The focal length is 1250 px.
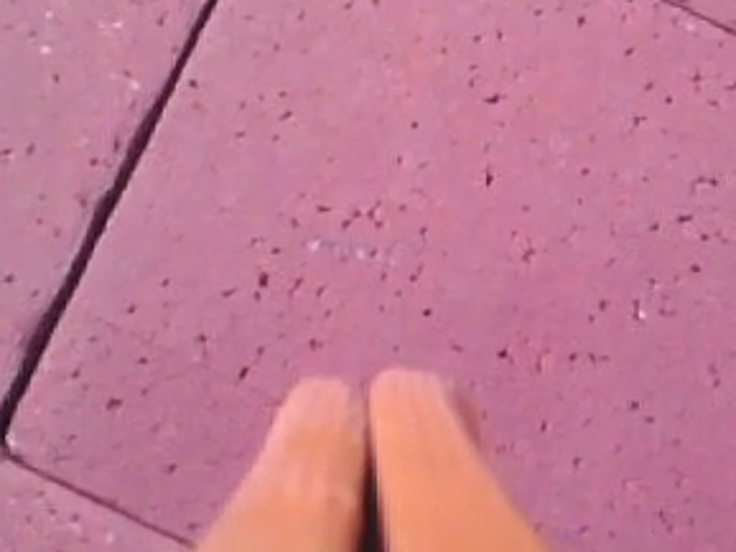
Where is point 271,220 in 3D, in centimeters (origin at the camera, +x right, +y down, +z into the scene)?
(-1.7, -1.0, 21.9)

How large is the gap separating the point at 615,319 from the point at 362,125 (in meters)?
0.06

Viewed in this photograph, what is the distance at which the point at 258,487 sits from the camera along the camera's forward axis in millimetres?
95

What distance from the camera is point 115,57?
0.722 feet

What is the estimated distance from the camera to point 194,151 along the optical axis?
21.9cm

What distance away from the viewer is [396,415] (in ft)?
0.35

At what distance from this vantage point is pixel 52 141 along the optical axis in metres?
0.22

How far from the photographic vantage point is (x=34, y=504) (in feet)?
0.71

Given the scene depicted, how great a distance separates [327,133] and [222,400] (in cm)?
4.9

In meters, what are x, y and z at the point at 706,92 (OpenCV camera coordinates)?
(0.060, -0.032, 0.220)

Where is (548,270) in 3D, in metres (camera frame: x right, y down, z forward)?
(0.032, -0.001, 0.220)

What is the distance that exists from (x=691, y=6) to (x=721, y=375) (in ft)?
0.21

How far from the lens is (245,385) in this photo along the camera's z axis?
220mm

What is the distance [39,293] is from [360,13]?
0.07 m

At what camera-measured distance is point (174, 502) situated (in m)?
0.22

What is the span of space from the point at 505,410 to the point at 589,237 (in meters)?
0.03

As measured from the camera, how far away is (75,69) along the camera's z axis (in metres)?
0.22

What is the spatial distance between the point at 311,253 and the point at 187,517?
0.162 ft
